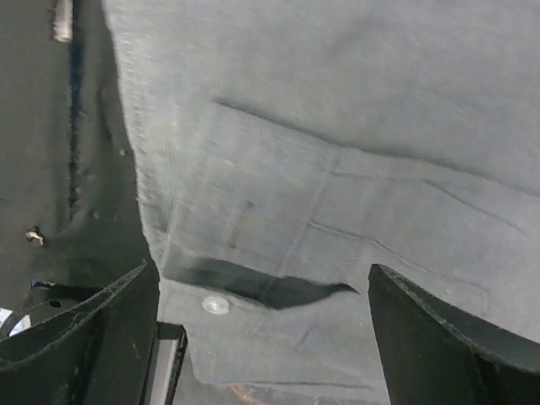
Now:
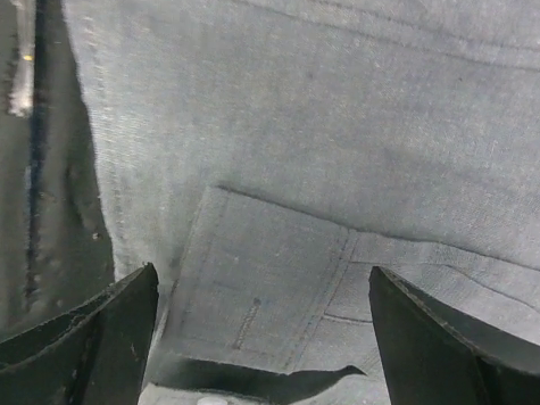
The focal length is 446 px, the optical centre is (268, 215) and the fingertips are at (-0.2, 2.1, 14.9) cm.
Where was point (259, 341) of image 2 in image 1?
[253, 242]
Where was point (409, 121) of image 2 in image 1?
[375, 37]
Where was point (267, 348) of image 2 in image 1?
[261, 250]
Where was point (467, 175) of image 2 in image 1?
[435, 90]
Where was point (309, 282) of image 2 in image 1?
[296, 190]
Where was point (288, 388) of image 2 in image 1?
[282, 293]
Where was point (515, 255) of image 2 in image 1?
[490, 170]
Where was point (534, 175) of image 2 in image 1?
[498, 88]
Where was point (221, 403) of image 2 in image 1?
[223, 303]
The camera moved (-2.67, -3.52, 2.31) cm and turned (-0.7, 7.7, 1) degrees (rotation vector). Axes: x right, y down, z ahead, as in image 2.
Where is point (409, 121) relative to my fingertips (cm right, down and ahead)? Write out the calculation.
Match in image 1: (375, 37)
Lens distortion: small
With the camera's turn undone = (375, 37) rotated by (0.7, -7.7, -1) degrees = (311, 33)
Parallax in x = 311 − 409 = -98 px
Pixels from centre = 311 − 268 = 43 px
Depth = (focal length × move right − pixels from centre × move ahead) ÷ parallax = (446 × (-2.67) − 43 × 2.31) ÷ (-98) = (-1190.82 − 99.33) ÷ (-98) = -1290.15 ÷ (-98) = 13.2 cm
Right of the camera = (x − centre x) × depth ÷ focal length = (409 − 268) × 13.2 ÷ 446 = 4.2 cm
Down from the camera = (y − centre y) × depth ÷ focal length = (121 − 215) × 13.2 ÷ 446 = -2.8 cm
Offset = (right, down, depth) − fingertips = (4.2, -2.8, 13.2) − (-0.2, 2.1, 14.9) = (4.4, -4.9, -1.7) cm
Between the fingers? no
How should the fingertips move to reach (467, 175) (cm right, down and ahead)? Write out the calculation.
Match in image 1: (435, 90)
Lens distortion: small
With the camera's turn undone = (435, 90) rotated by (0.7, -7.7, -1) degrees = (368, 87)
Parallax in x = 368 − 467 = -99 px
Pixels from centre = 368 − 268 = 100 px
Depth = (focal length × move right − pixels from centre × move ahead) ÷ parallax = (446 × (-2.67) − 100 × 2.31) ÷ (-99) = (-1190.82 − 231) ÷ (-99) = -1421.82 ÷ (-99) = 14.4 cm
Right of the camera = (x − centre x) × depth ÷ focal length = (467 − 268) × 14.4 ÷ 446 = 6.4 cm
Down from the camera = (y − centre y) × depth ÷ focal length = (175 − 215) × 14.4 ÷ 446 = -1.3 cm
Offset = (right, down, depth) − fingertips = (6.4, -1.3, 14.4) − (-0.2, 2.1, 14.9) = (6.6, -3.4, -0.5) cm
Between the fingers? no
